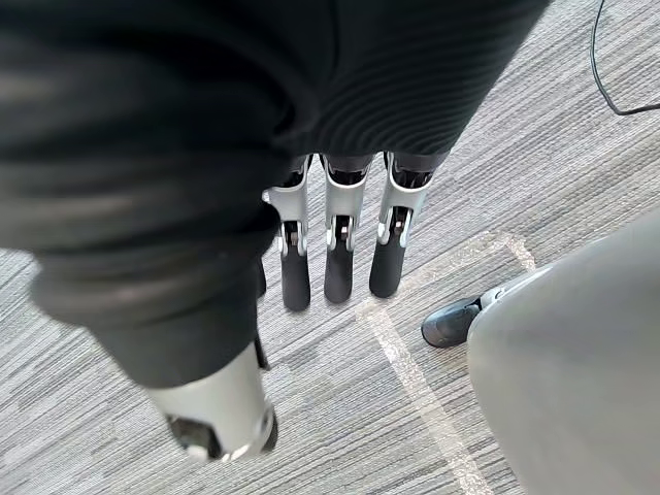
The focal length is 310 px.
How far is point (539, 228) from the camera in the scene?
51.1 centimetres

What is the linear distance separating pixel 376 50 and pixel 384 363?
22.24 inches

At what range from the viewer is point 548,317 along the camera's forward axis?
12.9cm

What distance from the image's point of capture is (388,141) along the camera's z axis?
0.242 feet

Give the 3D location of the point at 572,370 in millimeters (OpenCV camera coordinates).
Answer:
(128, 56, 158)

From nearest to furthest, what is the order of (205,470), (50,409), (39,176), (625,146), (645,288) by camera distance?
(39,176)
(645,288)
(625,146)
(205,470)
(50,409)

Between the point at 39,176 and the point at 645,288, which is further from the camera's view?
the point at 645,288

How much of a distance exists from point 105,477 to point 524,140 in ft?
3.706

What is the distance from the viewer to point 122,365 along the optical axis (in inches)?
2.38

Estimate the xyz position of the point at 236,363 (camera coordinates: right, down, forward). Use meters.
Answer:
(-0.018, 0.022, 0.067)

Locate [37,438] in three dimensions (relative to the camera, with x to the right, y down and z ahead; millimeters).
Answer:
(-760, 481, 826)

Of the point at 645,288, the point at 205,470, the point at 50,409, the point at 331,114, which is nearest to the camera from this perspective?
the point at 331,114

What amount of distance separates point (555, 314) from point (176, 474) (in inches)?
31.51

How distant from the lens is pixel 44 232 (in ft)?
0.137

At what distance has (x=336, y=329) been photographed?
0.595 meters

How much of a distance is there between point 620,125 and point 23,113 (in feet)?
2.371

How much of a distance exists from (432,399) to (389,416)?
8.0 centimetres

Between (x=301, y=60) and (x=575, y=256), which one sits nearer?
(x=301, y=60)

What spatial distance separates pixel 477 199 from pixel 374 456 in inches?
19.02

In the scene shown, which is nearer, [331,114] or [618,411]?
[331,114]

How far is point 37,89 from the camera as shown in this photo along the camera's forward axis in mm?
34

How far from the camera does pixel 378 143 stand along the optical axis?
7.4 cm

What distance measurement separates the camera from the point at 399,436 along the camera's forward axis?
1.759 ft
